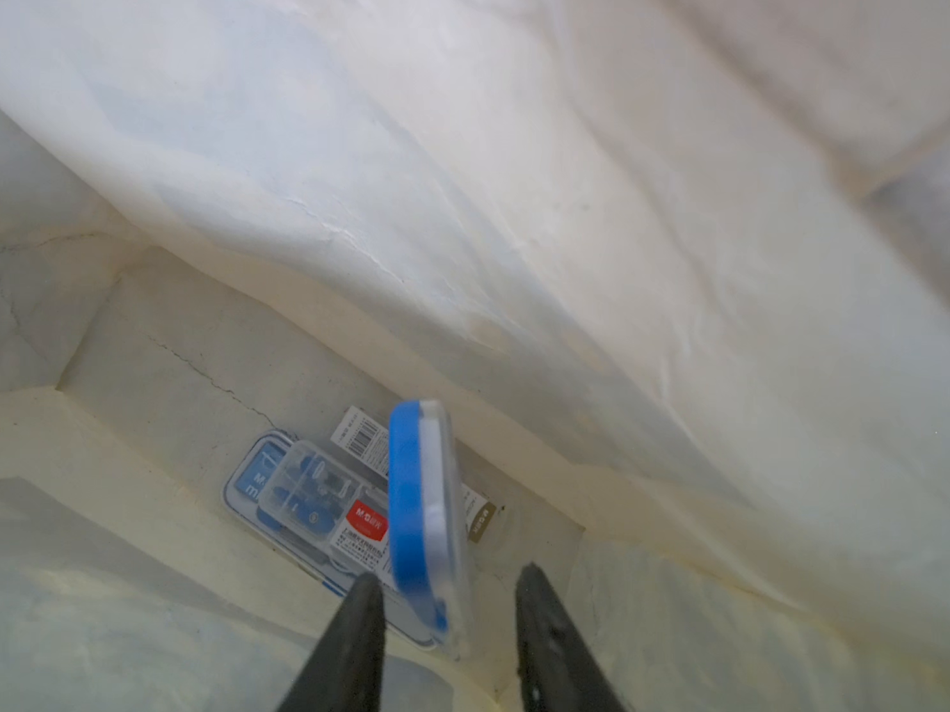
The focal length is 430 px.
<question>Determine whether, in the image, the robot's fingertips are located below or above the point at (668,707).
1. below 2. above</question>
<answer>2.</answer>
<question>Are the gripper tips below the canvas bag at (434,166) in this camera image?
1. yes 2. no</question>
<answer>1.</answer>
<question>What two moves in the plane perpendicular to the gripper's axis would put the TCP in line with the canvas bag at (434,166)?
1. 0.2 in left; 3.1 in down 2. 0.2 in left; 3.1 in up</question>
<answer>2.</answer>
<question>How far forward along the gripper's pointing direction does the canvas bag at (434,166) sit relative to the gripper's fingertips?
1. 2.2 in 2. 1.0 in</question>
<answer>1.</answer>
